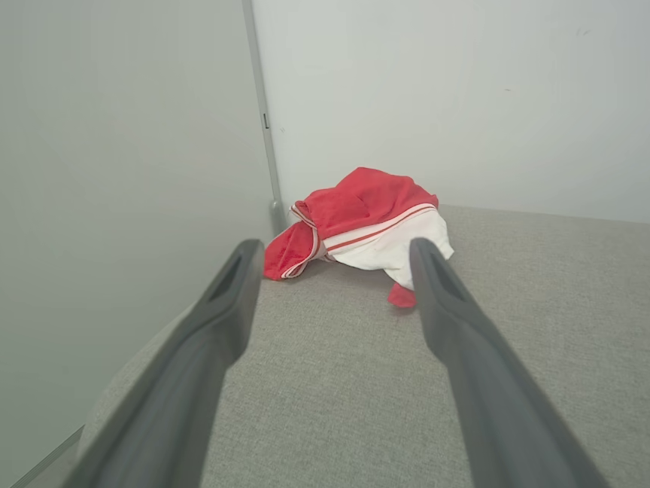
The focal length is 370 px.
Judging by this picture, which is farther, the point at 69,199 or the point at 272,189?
the point at 272,189

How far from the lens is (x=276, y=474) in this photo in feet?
0.786

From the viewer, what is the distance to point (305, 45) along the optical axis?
0.783 meters

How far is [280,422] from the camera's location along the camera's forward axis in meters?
0.269

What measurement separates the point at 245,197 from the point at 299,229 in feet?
1.647

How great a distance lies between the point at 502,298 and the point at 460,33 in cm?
53.8

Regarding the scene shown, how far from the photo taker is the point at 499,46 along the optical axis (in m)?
0.615

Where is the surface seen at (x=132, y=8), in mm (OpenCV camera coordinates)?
(-309, -376, 575)

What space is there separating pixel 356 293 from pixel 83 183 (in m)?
0.458

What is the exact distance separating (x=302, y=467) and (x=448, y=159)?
656 millimetres

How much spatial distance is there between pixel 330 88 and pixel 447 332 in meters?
0.809

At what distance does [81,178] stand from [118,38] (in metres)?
0.226

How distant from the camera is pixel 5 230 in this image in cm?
48.7

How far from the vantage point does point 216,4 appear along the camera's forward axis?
71.0cm

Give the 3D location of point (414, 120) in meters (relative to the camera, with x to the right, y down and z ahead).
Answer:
(0.186, -0.257, 0.744)

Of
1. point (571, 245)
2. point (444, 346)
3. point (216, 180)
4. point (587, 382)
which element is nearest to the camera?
point (444, 346)

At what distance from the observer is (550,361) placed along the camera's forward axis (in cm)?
26.7

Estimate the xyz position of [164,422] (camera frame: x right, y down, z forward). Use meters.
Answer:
(-0.026, 0.029, 0.062)

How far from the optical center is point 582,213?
665 millimetres

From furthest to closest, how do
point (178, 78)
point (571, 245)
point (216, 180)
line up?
point (216, 180)
point (178, 78)
point (571, 245)

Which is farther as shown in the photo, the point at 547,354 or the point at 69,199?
the point at 69,199

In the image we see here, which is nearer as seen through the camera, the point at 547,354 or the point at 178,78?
the point at 547,354

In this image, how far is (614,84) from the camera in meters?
0.558
